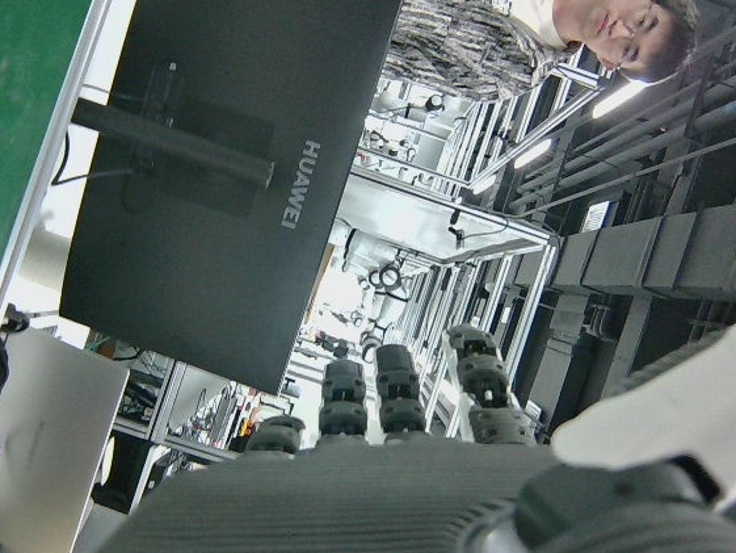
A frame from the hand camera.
Find the depth of point (81, 507). A rough figure will do. Answer: 84 centimetres
Find the depth of point (226, 155). A rough figure will do. Answer: 65 centimetres
Find the depth of point (137, 89). A rough figure will do. Answer: 74 centimetres
Find the depth of point (298, 503). A rough figure will do. Answer: 9 centimetres
Find the depth of point (610, 405). A rough figure will do. Answer: 8 centimetres
Find the depth of point (112, 285). A rough figure will do. Answer: 77 centimetres
i need the depth for point (633, 34)
A rough figure will do. Answer: 134 centimetres
What distance is there between point (633, 34) and point (137, 89)? A rough figure will do. Answer: 109 centimetres
